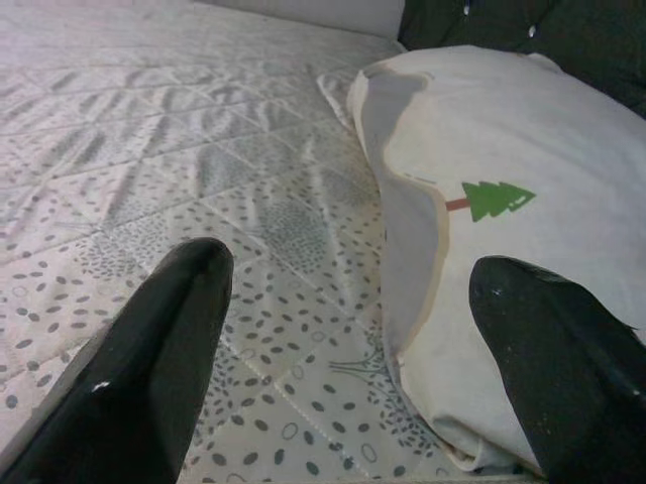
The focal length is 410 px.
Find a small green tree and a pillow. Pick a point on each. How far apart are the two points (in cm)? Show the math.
Small green tree: pixel (488, 199), depth ≈ 29.9 cm
Pillow: pixel (499, 156), depth ≈ 32.0 cm
Difference across the image ≈ 3.9 cm
Depth difference = 32.0 - 29.9 = 2.1 cm
Distance = √(difference across the image² + depth difference²) = √(3.9² + 2.1²) = 4.4 cm
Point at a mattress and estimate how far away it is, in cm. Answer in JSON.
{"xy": [165, 123], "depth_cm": 55.4}
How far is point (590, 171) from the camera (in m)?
0.286
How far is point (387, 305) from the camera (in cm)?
33.6
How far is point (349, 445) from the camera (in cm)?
25.5
